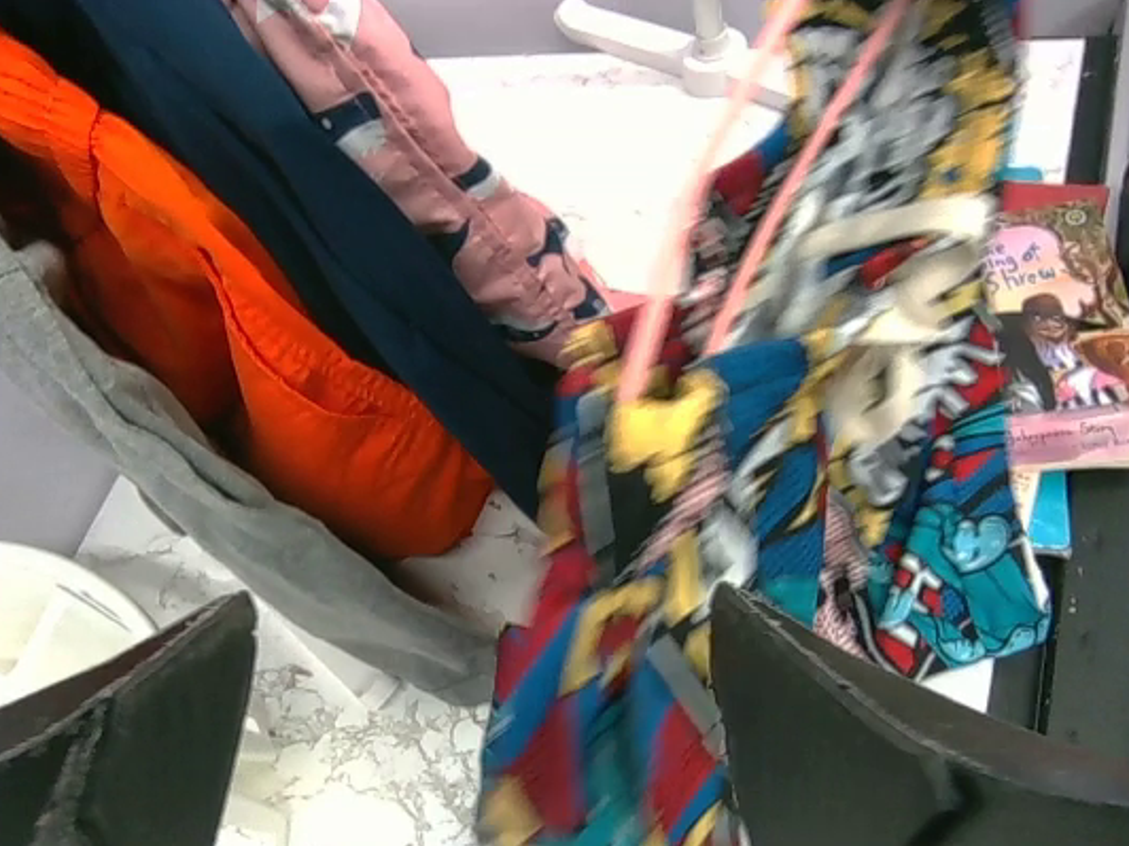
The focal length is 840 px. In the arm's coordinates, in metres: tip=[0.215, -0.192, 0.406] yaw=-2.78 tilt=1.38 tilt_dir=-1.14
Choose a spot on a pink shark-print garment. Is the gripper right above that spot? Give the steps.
Pink shark-print garment: pixel (338, 47)
Going straight down, the gripper lands at: (716, 839)
Gap right in the picture ≈ -0.069 m
Gap up in the picture ≈ 0.245 m
Picture right, in the arm's axes = (cos(yaw), sin(yaw)) = (cos(-2.78), sin(-2.78)) = (-0.935, -0.354)
Picture up, in the arm's axes = (-sin(yaw), cos(yaw)) = (0.354, -0.935)
Move = gap right × picture right + gap up × picture up = -0.069 × (-0.935, -0.354) + 0.245 × (0.354, -0.935) = (0.151, -0.205) m
New position = tip + move = (0.215, -0.192) + (0.151, -0.205) = (0.366, -0.397) m
Length of the move = √(0.151² + (-0.205)²) = 0.255 m
Lined up (within 0.02 m)? 0.255 ≥ 0.02, so no
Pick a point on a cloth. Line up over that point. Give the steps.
Cloth: pixel (168, 62)
Going straight down, the gripper lands at: (716, 839)
Gap right in the picture ≈ -0.105 m
Gap up in the picture ≈ 0.200 m
Picture right, in the arm's axes = (cos(yaw), sin(yaw)) = (cos(-2.78), sin(-2.78)) = (-0.935, -0.354)
Picture up, in the arm's axes = (-sin(yaw), cos(yaw)) = (0.354, -0.935)
Move = gap right × picture right + gap up × picture up = -0.105 × (-0.935, -0.354) + 0.200 × (0.354, -0.935) = (0.169, -0.150) m
New position = tip + move = (0.215, -0.192) + (0.169, -0.150) = (0.384, -0.342) m
Length of the move = √(0.169² + (-0.150)²) = 0.226 m
Already lined up (within 0.02 m)? 0.226 ≥ 0.02, so no
